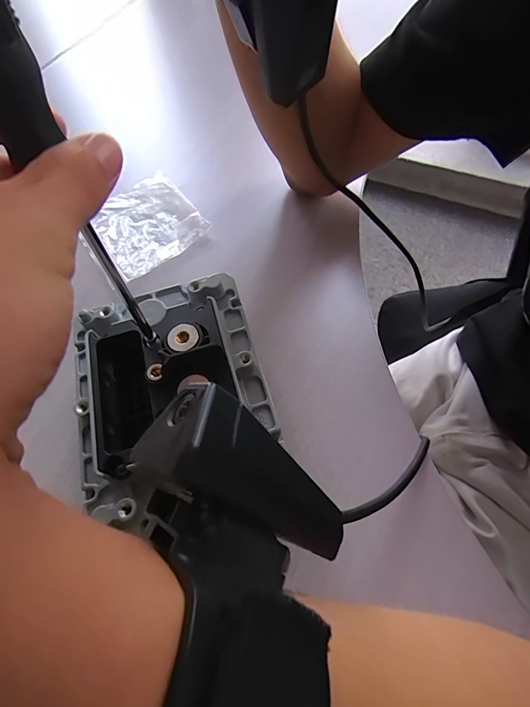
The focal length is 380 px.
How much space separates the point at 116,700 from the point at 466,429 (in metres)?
0.352

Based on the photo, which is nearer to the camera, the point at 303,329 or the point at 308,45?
the point at 308,45

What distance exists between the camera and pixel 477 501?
0.318 metres

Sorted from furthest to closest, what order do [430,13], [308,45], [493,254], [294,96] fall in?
[493,254], [430,13], [294,96], [308,45]

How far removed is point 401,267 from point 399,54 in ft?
3.516

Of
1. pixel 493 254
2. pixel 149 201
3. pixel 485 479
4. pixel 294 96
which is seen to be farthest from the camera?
pixel 493 254

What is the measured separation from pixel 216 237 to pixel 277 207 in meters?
0.067

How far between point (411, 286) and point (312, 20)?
1.154 metres

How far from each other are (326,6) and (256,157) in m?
0.243

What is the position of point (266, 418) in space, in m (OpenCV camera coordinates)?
(0.001, 0.037, 0.218)

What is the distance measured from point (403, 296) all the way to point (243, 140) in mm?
349

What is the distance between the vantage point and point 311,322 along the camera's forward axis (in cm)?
29.5

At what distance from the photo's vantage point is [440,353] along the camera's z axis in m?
0.421

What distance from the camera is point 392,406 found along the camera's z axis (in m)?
0.258

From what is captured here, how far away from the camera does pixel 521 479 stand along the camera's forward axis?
0.335 meters

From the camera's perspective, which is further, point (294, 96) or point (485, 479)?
point (485, 479)

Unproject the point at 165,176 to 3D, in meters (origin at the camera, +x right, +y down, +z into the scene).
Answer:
(-0.099, -0.176, 0.376)

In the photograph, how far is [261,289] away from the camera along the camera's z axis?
315 mm

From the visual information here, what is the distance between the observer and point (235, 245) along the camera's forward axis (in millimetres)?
338

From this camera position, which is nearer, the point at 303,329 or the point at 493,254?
the point at 303,329

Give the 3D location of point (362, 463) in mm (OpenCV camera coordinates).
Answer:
(62, 70, 239)

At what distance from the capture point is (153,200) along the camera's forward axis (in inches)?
14.58

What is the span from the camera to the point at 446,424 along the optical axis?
1.163 ft
